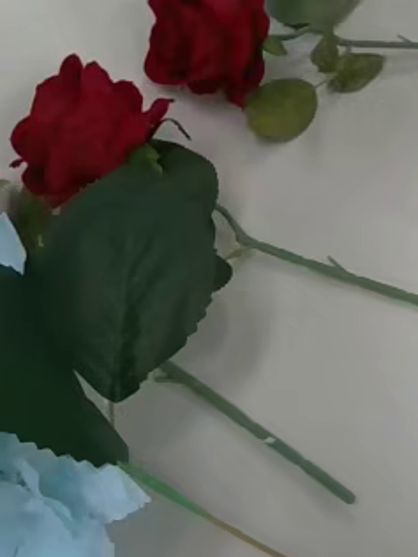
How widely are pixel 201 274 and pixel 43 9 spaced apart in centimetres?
26.1

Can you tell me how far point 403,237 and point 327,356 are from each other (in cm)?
10.2

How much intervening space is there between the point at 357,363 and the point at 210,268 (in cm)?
12.4

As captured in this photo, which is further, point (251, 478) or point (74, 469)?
point (251, 478)

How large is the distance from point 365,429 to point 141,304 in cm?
15.0

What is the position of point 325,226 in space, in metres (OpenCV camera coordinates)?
(0.074, -0.033, 0.436)

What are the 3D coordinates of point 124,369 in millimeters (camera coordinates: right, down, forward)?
(-37, 39, 317)

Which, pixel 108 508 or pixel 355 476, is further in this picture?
pixel 355 476

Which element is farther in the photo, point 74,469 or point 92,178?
point 92,178

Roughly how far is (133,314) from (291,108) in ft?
0.69

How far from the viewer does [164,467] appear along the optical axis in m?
0.36

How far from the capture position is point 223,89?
0.46 metres

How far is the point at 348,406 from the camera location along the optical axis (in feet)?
1.28

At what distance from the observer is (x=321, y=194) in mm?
446

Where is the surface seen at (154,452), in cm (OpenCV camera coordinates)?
(-2.7, 8.4, 36.1)

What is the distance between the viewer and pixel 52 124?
34.8 centimetres

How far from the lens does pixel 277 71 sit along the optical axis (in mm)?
484

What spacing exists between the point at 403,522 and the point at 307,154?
22.7 centimetres

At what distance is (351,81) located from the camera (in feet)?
1.60

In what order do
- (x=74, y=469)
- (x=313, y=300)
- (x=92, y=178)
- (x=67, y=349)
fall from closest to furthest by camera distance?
(x=74, y=469) < (x=67, y=349) < (x=92, y=178) < (x=313, y=300)

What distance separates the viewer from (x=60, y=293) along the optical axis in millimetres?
320

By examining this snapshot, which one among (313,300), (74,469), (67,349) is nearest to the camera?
(74,469)

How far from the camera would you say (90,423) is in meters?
0.24
